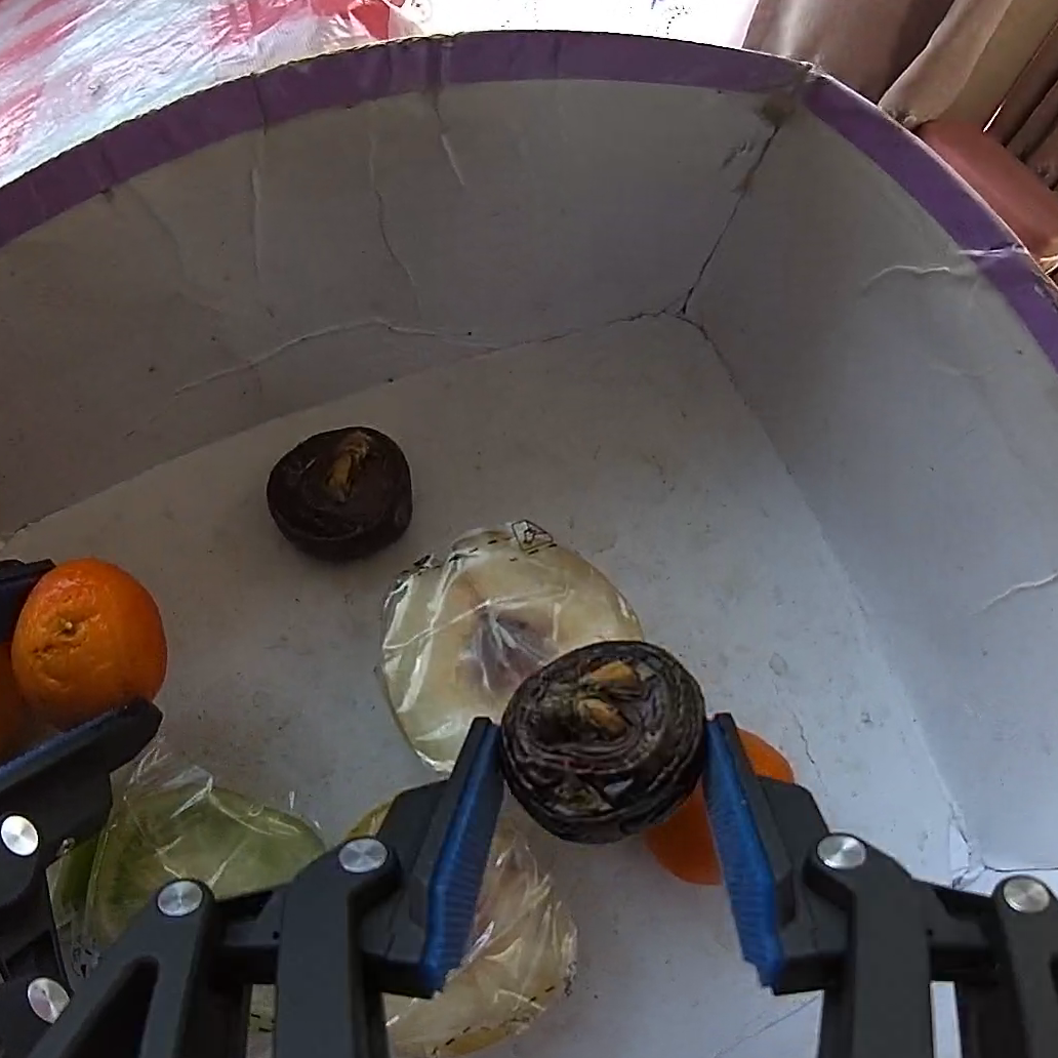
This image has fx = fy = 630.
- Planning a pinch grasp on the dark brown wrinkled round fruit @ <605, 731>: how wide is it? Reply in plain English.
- For the dark brown wrinkled round fruit @ <605, 731>, the width is 3.6 centimeters.
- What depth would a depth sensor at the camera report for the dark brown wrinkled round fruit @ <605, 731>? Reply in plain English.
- The distance from the camera to the dark brown wrinkled round fruit @ <605, 731> is 10.9 centimeters.
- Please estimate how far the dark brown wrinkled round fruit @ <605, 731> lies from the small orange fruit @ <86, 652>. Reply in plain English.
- Taking depth into account, the dark brown wrinkled round fruit @ <605, 731> and the small orange fruit @ <86, 652> are 10.1 centimeters apart.
